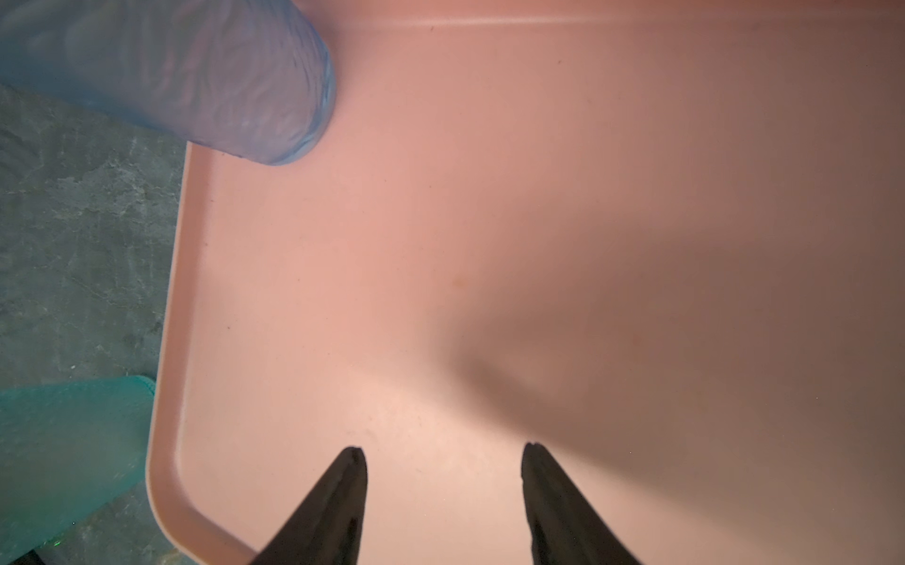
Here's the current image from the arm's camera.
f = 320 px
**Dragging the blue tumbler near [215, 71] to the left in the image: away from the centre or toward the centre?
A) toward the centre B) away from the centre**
B

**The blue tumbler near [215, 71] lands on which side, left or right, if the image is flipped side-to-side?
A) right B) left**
A

